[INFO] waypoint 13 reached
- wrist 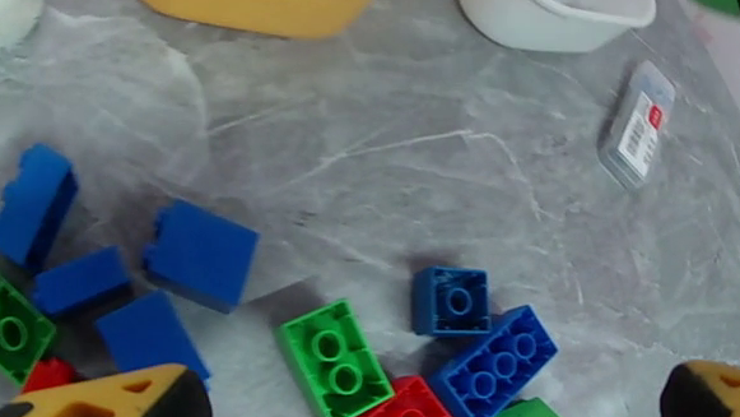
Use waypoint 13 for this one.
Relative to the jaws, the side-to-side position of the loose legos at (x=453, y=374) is 5 mm to the right.
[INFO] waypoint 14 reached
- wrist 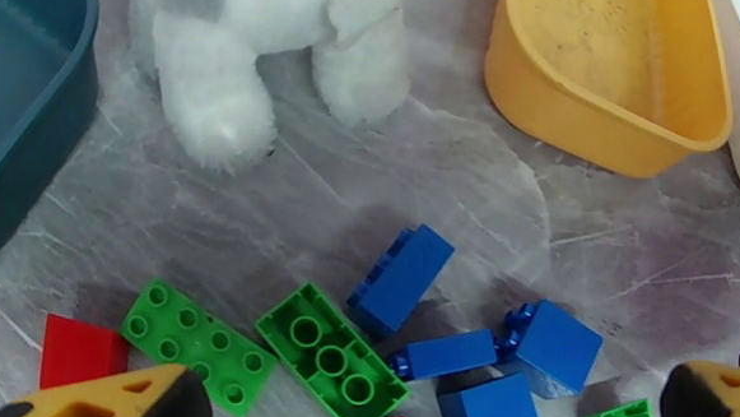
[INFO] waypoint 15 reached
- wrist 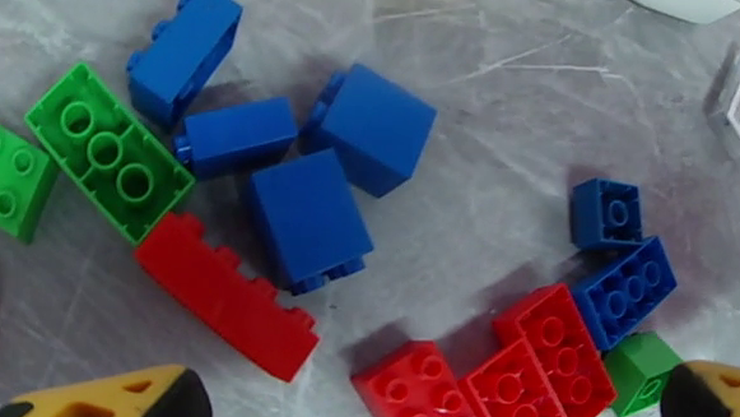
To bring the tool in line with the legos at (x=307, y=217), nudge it left.
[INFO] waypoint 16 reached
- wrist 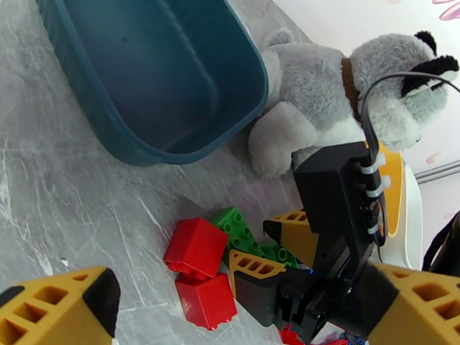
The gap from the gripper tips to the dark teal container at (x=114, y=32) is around 237 mm.
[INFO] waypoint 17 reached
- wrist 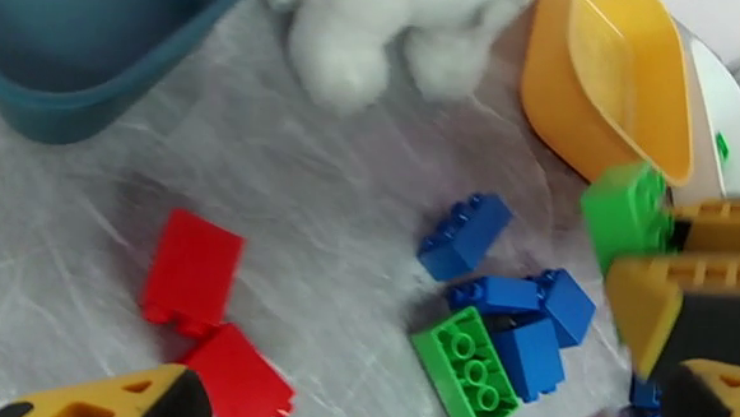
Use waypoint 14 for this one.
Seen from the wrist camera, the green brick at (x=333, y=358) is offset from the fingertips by 46 mm to the left.
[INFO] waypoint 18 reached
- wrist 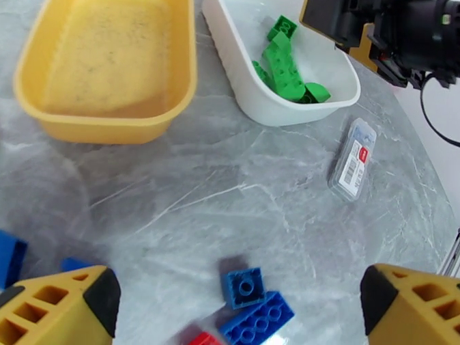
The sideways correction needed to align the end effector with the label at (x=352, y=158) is 138 mm to the right.
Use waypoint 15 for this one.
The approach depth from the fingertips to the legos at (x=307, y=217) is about 84 mm.
